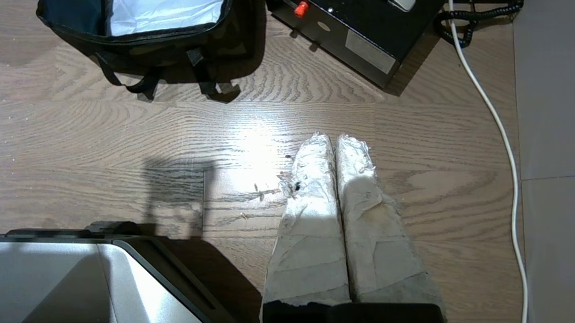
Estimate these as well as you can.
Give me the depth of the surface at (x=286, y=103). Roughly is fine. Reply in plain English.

The camera is 65 cm from the surface at (x=286, y=103).

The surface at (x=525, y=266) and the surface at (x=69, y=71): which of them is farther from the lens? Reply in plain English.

I think the surface at (x=69, y=71).

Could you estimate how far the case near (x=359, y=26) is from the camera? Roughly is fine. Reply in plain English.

That's 51 cm.

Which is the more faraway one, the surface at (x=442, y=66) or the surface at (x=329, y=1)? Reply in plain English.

The surface at (x=442, y=66), it's more distant.

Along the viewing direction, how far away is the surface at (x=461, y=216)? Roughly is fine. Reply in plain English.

It's about 60 cm away.

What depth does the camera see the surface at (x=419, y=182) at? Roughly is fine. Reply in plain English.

Looks like 61 cm.

